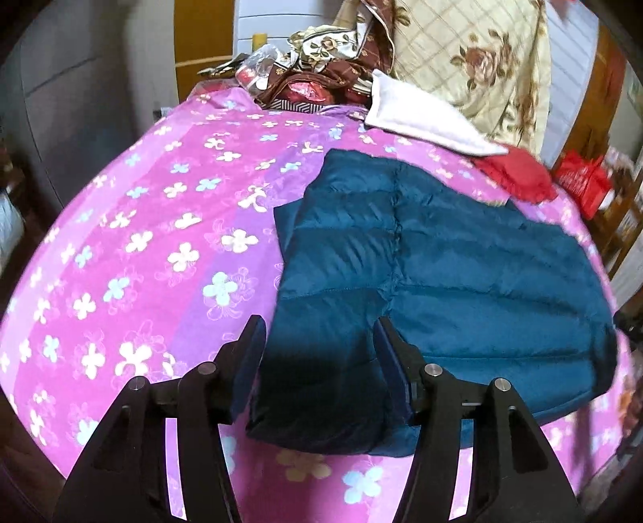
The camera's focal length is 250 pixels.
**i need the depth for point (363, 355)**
149 mm

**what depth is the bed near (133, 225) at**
289 mm

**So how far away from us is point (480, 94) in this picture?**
629 mm

